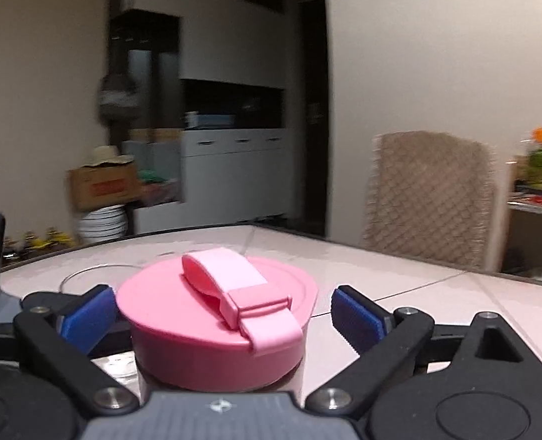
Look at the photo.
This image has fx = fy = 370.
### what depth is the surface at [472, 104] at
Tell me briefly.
Approximately 1.08 m.

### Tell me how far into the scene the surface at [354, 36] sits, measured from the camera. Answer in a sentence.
That's 1.29 m.

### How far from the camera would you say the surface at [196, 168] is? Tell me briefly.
2.42 m or so.

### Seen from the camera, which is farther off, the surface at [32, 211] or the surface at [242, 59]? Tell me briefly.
The surface at [242, 59], I'd say.

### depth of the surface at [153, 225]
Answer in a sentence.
That's 2.21 m.

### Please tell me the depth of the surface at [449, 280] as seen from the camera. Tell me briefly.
Somewhere near 0.50 m.

